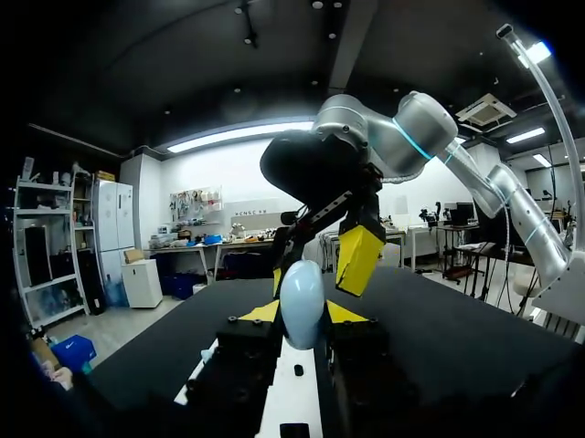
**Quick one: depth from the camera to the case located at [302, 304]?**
0.3 feet.

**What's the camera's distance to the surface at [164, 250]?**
7.9 feet.

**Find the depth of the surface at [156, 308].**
5.9 feet.

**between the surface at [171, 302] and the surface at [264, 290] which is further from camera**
The surface at [171, 302].

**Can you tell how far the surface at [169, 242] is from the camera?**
8.6 feet.

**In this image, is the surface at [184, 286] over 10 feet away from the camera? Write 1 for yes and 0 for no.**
0

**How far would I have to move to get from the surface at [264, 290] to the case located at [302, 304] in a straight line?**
1.6 feet.

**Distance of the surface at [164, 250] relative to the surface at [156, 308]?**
3.2 feet.

